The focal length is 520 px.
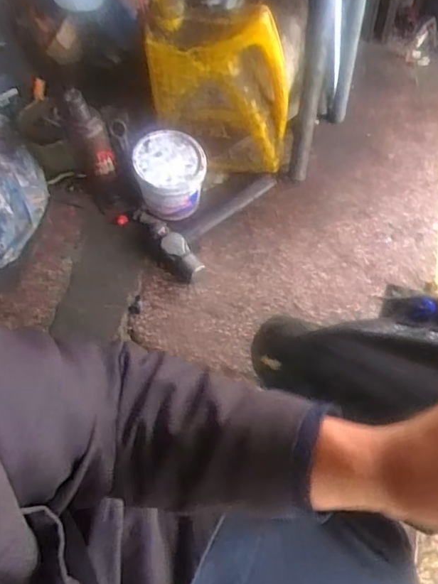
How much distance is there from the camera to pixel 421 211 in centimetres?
98.8

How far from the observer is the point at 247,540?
1.439 feet

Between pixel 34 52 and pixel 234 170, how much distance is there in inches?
17.41

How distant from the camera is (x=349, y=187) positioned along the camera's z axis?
1.01m

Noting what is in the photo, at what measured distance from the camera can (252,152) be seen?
0.97m

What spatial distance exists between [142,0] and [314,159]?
39.3cm

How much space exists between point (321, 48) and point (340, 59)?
0.12m

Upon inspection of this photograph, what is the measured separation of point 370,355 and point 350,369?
0.86 inches

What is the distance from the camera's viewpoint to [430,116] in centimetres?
108.5

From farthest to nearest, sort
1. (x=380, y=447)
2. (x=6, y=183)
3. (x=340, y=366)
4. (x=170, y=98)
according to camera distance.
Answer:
(x=6, y=183) → (x=170, y=98) → (x=340, y=366) → (x=380, y=447)

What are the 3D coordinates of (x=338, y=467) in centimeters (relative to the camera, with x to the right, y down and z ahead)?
(6.4, 9.5, 26.6)

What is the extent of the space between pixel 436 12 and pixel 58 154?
808 millimetres

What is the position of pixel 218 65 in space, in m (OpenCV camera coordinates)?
(0.007, -0.338, 0.838)

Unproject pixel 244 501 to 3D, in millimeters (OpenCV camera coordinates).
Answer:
(16, 126, 302)

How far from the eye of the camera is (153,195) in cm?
94.2

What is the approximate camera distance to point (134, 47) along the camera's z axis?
1015 millimetres

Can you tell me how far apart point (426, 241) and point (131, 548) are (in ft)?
2.53

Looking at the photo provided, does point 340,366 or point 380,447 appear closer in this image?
point 380,447

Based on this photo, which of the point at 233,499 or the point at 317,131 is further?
the point at 317,131

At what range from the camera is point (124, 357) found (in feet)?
1.15

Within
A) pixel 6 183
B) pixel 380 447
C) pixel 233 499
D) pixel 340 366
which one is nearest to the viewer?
pixel 380 447

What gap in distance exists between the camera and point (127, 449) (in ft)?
1.08

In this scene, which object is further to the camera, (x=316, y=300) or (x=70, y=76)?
(x=70, y=76)
